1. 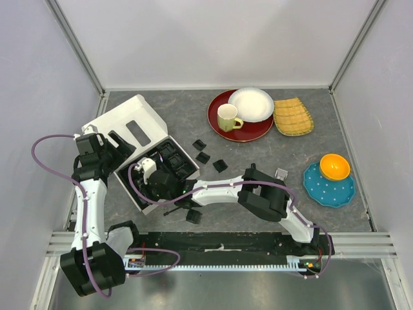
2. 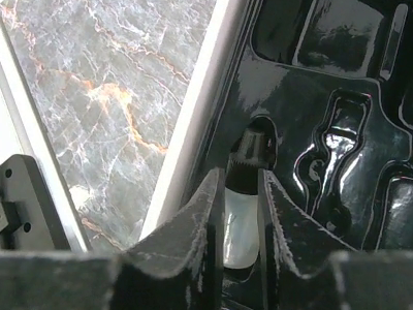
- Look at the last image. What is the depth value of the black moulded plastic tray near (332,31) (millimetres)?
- Around 189 mm.
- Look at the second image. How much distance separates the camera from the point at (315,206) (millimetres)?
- Around 148 mm.
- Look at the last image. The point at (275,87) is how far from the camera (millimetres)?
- Around 160 mm.
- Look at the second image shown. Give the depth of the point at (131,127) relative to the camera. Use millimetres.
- Around 253 mm.
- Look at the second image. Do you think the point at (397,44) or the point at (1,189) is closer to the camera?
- The point at (397,44).
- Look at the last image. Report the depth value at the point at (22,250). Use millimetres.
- Around 263 mm.
